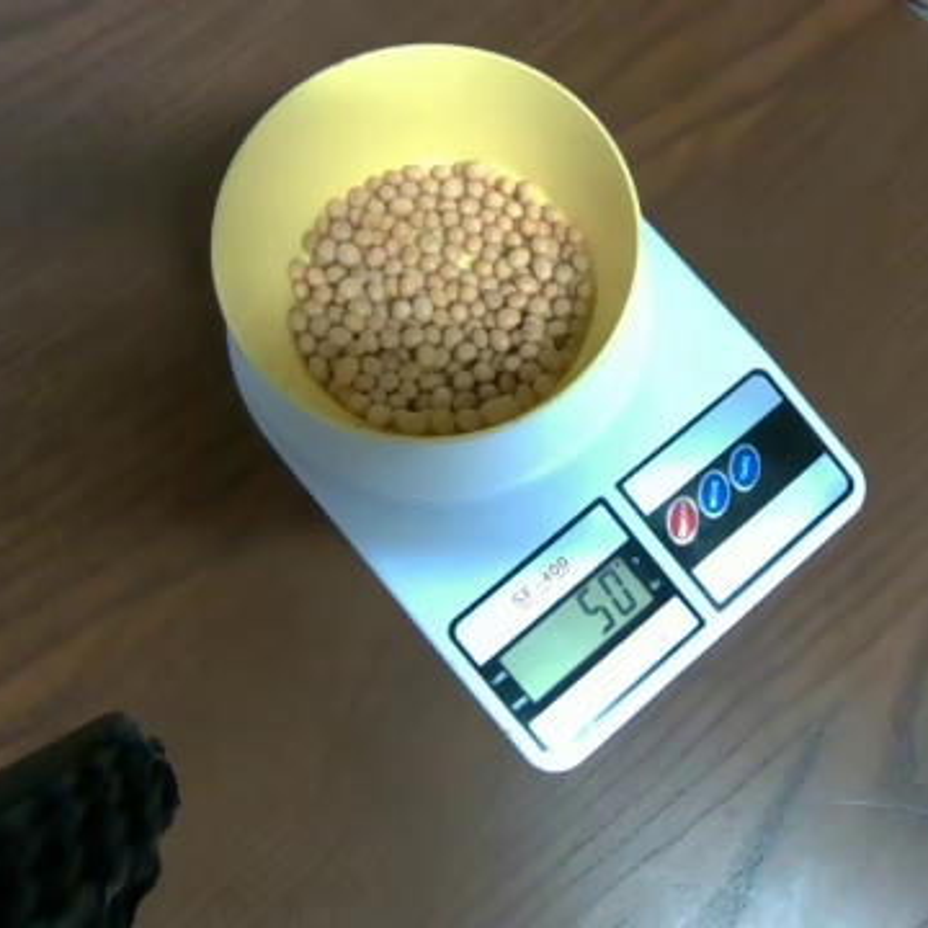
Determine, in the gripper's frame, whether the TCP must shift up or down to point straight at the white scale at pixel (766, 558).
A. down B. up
A
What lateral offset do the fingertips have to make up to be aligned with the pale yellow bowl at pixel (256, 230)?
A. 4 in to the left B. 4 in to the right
A
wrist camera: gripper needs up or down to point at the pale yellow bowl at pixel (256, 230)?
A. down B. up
B
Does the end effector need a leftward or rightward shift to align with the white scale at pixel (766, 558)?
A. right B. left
A
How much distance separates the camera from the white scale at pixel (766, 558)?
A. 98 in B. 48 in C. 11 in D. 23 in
C
